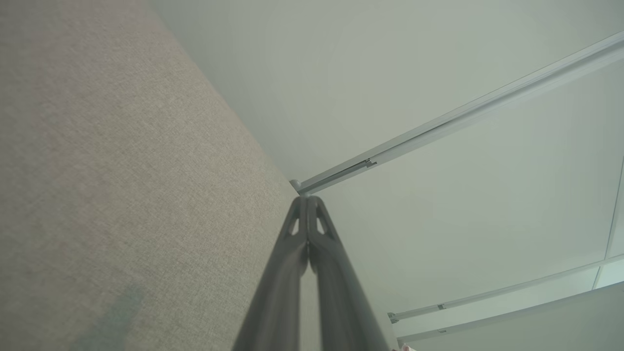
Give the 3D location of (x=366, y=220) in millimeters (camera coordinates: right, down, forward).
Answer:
(218, 135, 929)

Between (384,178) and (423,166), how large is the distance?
12.8cm

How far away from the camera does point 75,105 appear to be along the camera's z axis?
0.491 feet

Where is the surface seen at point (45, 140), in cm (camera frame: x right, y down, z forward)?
(-15.0, -2.6, 12.7)

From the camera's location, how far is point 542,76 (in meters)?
0.601

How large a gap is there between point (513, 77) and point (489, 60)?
0.089m

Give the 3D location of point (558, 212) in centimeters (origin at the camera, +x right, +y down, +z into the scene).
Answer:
(92.3, 10.0, 84.1)

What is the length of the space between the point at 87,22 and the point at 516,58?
2.750ft

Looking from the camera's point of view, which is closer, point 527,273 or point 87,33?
point 87,33

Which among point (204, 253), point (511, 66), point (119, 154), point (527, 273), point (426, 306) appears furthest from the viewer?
point (426, 306)

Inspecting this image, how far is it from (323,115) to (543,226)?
37.53 inches

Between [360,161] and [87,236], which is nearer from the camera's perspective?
[87,236]

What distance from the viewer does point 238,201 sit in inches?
9.91

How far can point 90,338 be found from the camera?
112mm

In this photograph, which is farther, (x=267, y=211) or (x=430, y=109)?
(x=430, y=109)

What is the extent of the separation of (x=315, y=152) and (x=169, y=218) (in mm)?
618

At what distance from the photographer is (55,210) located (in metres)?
0.120

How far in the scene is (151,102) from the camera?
20.8 cm

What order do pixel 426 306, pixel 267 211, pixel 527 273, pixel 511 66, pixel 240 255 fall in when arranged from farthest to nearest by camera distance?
pixel 426 306 → pixel 527 273 → pixel 511 66 → pixel 267 211 → pixel 240 255

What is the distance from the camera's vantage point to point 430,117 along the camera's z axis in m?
0.685

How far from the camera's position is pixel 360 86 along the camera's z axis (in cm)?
64.7

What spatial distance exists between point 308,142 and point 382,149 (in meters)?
0.236

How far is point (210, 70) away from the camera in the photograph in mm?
639
